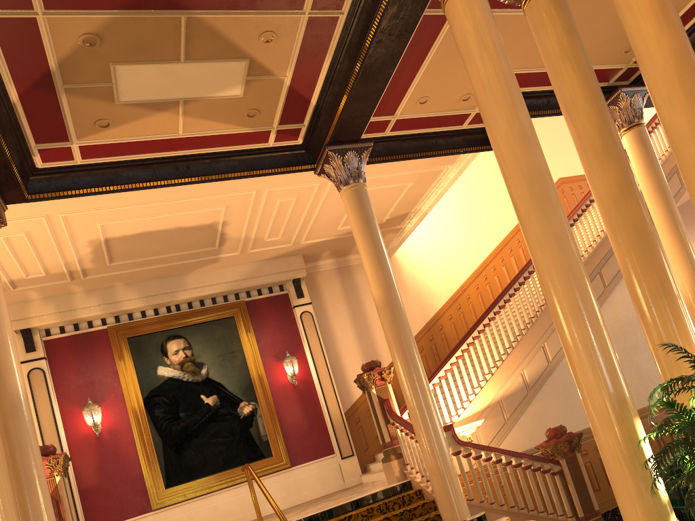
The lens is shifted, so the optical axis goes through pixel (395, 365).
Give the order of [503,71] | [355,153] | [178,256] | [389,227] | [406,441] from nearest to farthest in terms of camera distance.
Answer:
[503,71] → [355,153] → [406,441] → [178,256] → [389,227]

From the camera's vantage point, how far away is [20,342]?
1019 centimetres

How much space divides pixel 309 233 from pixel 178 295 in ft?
8.82

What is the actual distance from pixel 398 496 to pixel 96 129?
218 inches

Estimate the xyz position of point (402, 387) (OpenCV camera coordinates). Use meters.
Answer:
(0.11, 0.27, 7.34)

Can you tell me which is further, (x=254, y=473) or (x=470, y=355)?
(x=470, y=355)

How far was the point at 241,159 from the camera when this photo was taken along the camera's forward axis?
7568 millimetres

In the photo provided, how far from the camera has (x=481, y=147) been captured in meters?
9.03

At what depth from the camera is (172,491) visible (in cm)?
1052

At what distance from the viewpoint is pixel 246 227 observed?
995 centimetres

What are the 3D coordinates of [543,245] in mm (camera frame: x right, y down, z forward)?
(1116, -906, 4441)

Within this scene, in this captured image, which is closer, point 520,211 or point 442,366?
point 520,211

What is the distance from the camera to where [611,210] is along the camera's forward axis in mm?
4819

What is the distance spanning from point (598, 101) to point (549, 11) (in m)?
0.91

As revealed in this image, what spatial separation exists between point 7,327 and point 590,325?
556 cm

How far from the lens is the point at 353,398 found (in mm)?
12391

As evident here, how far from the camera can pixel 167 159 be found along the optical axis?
7137 mm

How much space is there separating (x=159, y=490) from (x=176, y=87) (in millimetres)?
6965

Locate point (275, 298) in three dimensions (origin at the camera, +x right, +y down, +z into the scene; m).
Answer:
(-2.45, -1.38, 12.05)

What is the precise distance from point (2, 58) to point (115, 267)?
5.17 m

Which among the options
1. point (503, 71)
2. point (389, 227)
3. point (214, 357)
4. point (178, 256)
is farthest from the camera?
point (389, 227)

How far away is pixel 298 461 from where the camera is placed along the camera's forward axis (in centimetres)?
1145

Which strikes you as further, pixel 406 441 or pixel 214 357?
pixel 214 357
